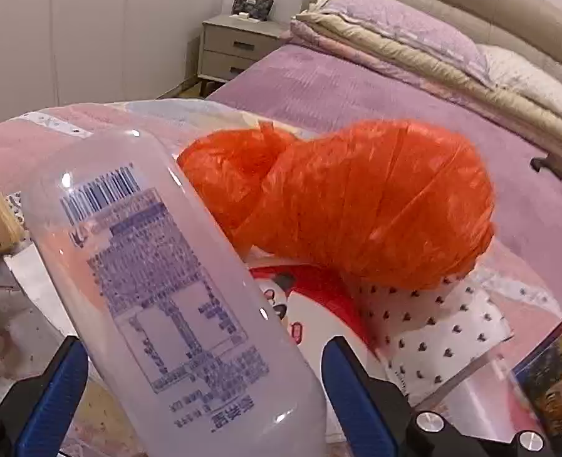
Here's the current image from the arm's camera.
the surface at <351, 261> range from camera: 12.5 cm
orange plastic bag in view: yes
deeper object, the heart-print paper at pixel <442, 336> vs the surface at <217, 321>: the heart-print paper at pixel <442, 336>
